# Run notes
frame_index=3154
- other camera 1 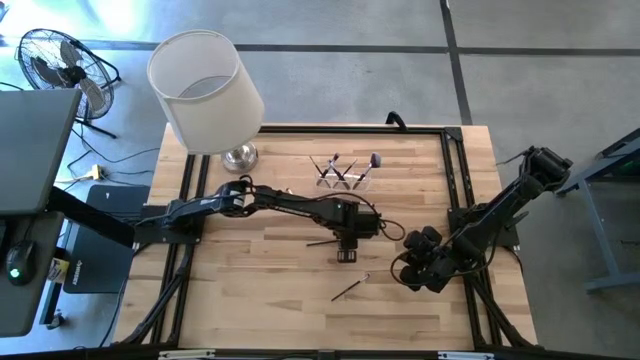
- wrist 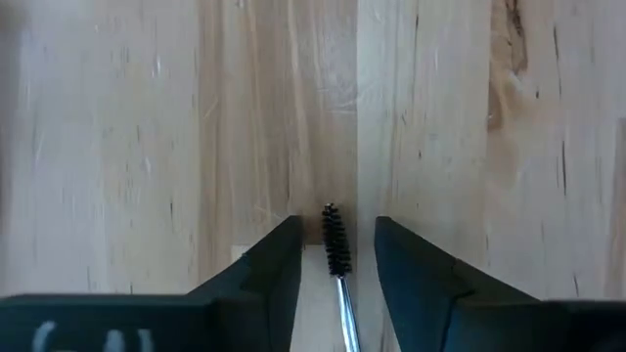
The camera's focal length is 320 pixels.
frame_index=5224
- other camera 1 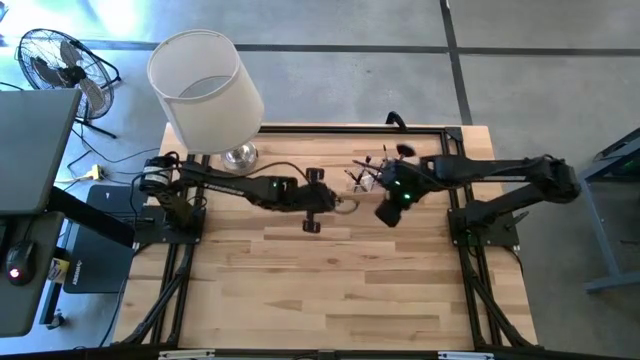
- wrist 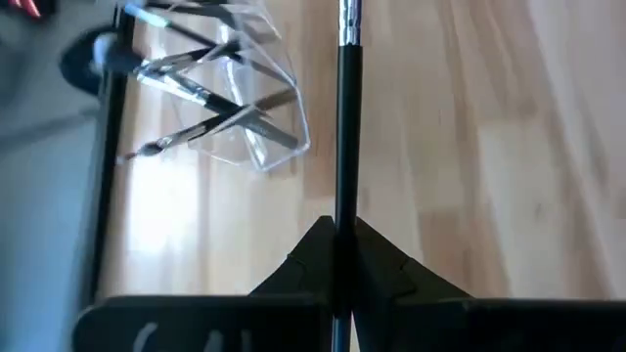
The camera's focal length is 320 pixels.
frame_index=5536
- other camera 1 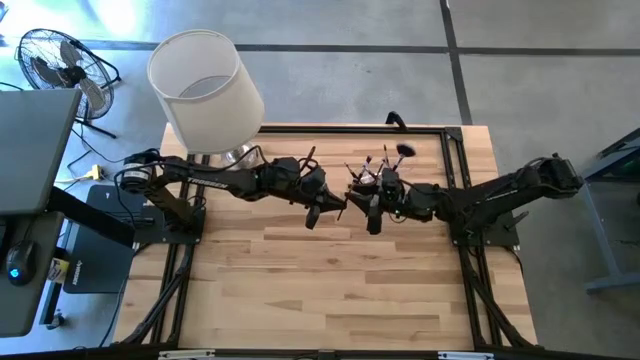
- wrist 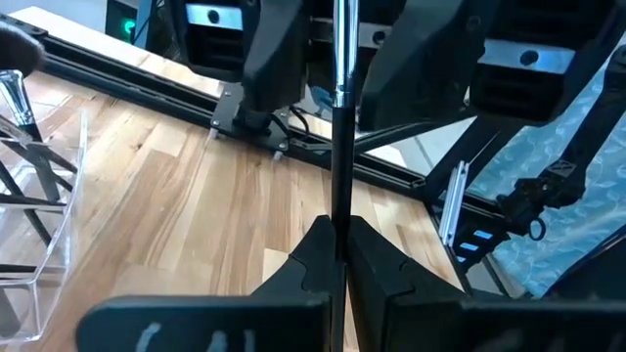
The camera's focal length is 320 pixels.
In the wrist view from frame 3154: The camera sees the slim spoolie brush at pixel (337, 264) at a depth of 9.2 cm.
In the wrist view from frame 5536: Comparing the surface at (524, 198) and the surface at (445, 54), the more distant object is the surface at (524, 198).
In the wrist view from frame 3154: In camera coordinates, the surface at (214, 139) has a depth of 8.9 cm.
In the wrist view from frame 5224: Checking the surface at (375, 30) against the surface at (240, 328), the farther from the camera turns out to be the surface at (375, 30).
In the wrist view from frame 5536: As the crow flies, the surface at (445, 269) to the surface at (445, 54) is 45.0 cm.
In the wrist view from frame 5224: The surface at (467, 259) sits 18.6 cm from the camera.
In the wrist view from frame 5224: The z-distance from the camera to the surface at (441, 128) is 21.1 cm.
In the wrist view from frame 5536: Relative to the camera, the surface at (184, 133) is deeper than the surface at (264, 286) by 40.1 cm.
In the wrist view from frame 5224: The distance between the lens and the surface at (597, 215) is 16.4 cm.
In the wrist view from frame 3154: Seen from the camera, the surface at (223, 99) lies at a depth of 8.8 cm.
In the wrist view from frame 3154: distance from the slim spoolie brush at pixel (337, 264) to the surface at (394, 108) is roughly 4.7 cm
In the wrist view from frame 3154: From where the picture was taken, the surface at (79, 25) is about 8.5 cm away.
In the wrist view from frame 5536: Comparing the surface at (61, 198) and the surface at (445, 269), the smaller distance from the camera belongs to the surface at (61, 198).
